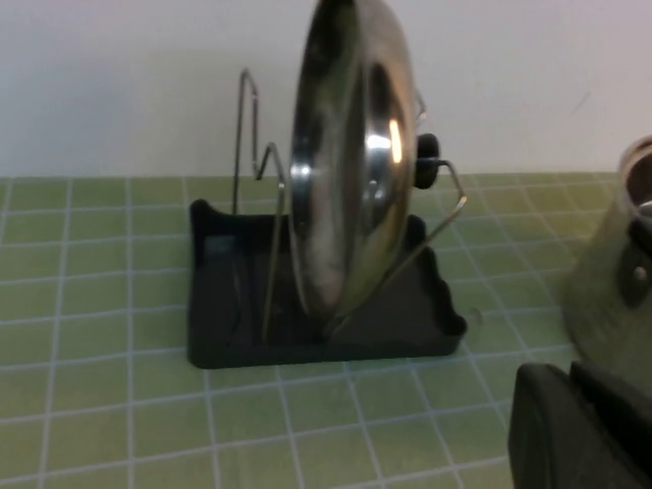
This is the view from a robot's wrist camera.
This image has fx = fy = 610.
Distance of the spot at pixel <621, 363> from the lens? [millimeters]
451 mm
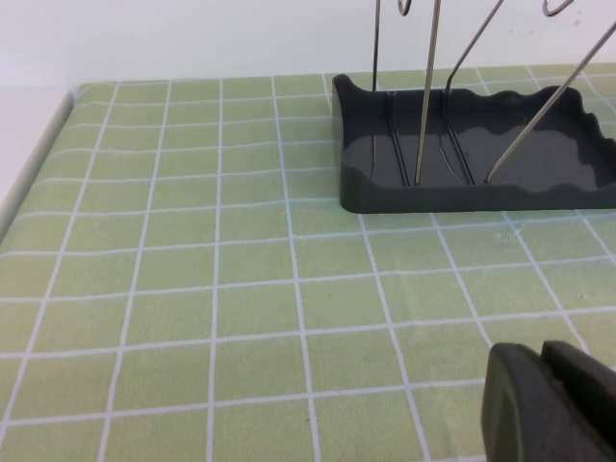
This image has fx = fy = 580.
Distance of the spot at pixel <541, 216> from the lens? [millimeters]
418 mm
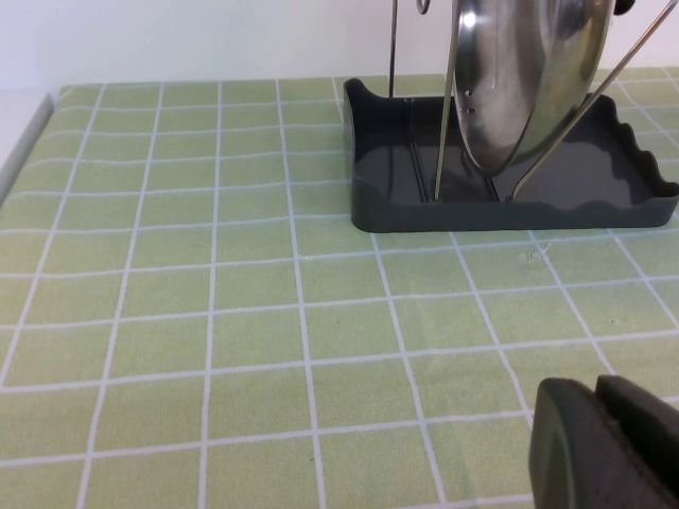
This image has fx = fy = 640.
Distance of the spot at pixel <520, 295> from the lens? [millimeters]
376 mm
